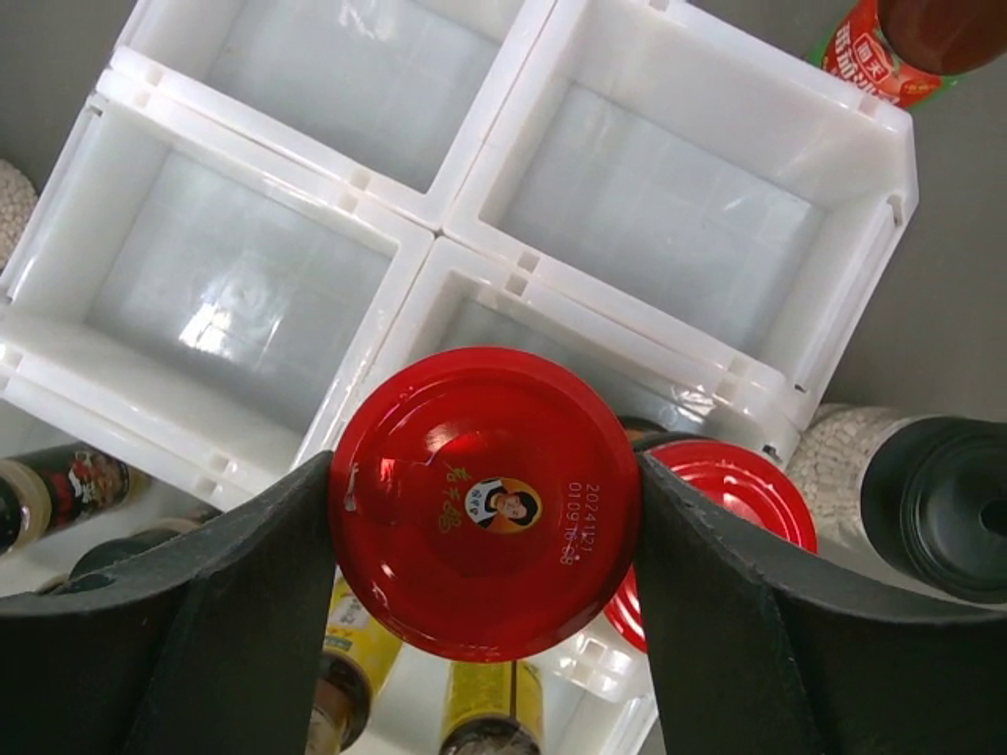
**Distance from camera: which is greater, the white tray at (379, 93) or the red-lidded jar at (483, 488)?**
From the camera's viewpoint, the farther of the white tray at (379, 93) and the red-lidded jar at (483, 488) is the white tray.

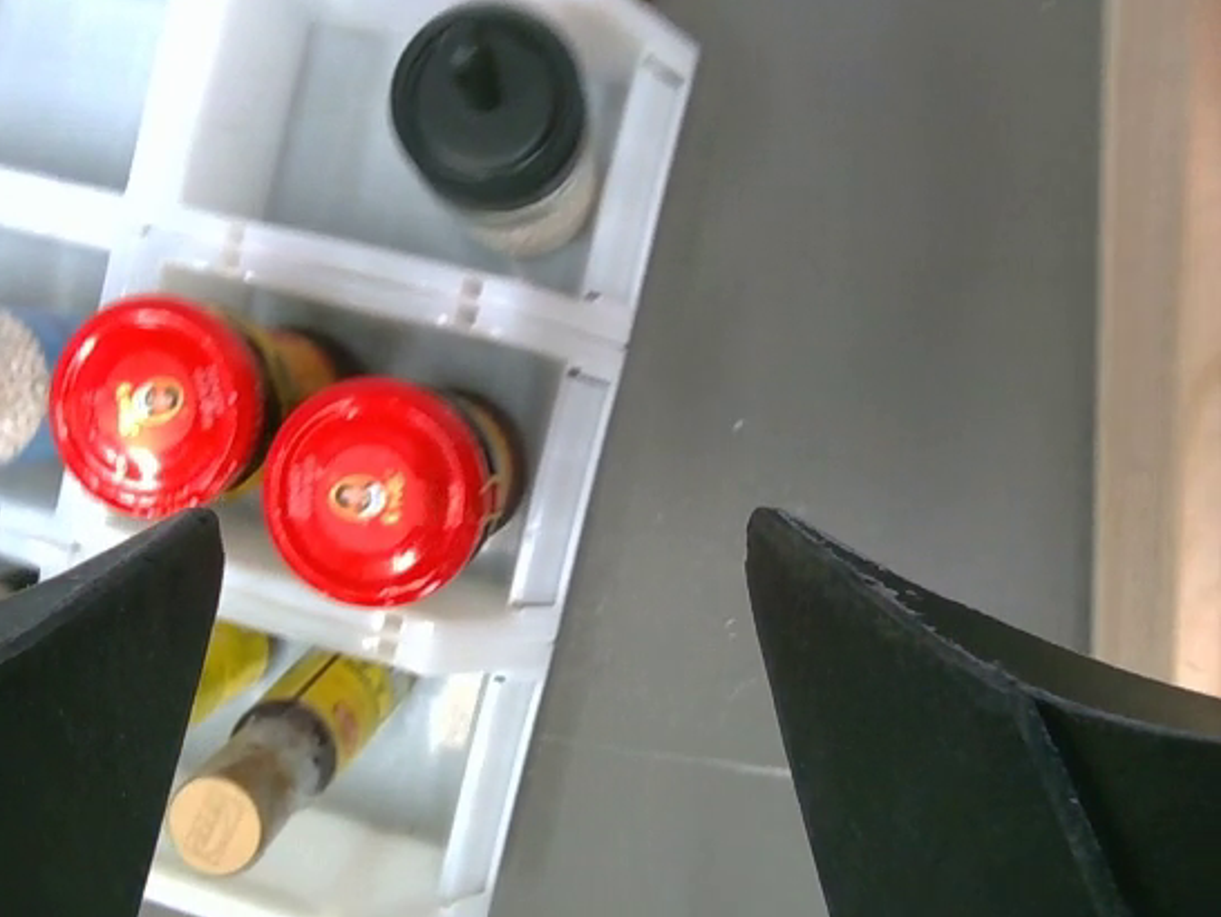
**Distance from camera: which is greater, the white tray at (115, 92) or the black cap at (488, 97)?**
From the camera's viewpoint, the farther of the white tray at (115, 92) and the black cap at (488, 97) is the white tray.

